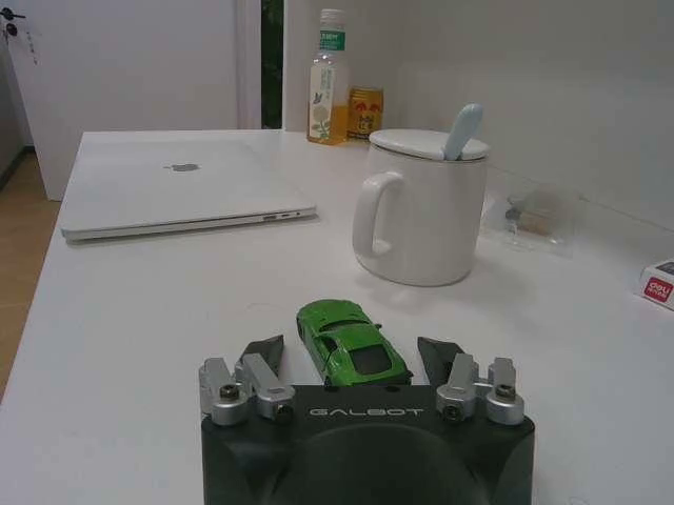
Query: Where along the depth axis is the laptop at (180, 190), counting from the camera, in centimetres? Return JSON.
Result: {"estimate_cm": 40}
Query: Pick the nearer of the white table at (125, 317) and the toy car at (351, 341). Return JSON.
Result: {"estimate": "toy car"}
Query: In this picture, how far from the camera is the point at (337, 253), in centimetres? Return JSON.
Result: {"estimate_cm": 33}
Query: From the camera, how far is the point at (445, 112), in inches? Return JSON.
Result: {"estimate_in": 29}
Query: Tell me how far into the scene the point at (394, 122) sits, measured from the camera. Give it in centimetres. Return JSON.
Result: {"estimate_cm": 86}
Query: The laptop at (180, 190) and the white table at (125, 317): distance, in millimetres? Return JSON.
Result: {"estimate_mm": 195}
